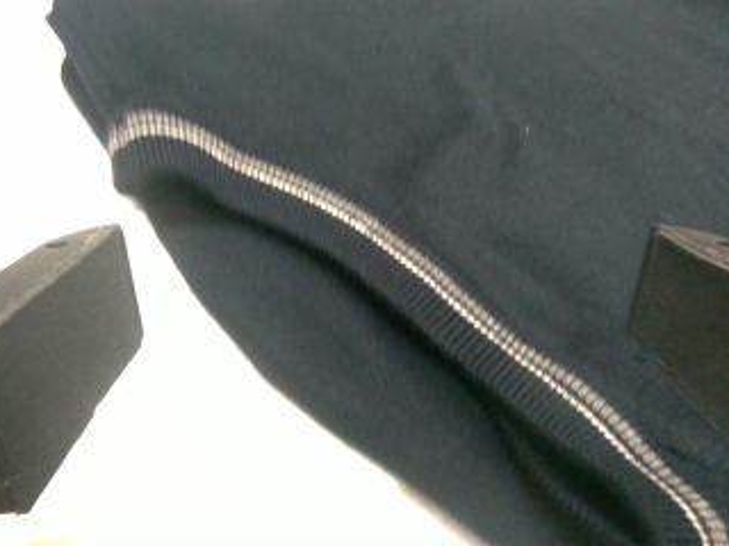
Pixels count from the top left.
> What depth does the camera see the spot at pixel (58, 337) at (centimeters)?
Around 6.8 centimeters
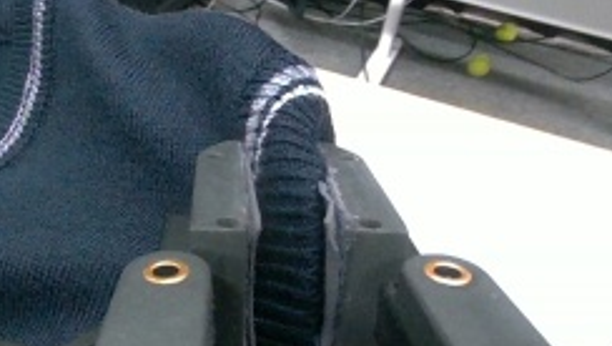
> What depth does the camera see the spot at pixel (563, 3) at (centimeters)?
Around 147.9 centimeters
